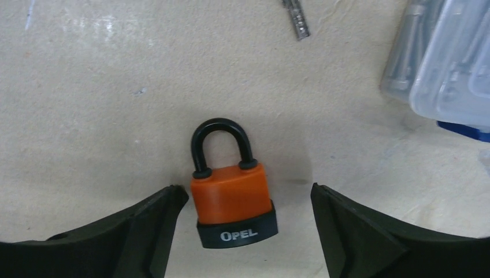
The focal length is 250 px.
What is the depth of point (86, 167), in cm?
14.2
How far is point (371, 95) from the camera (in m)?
0.144
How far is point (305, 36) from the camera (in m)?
0.128
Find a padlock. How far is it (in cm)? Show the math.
Location: (237, 222)
Edges: (220, 118), (240, 245)
Size in pixels = √((240 - 220)² + (245 - 118)²) = 129 px
Real size ≈ 7.2 cm
Distance from the camera = focal length · real size / size in pixels = 250 · 7.2 / 129 = 14.0 cm
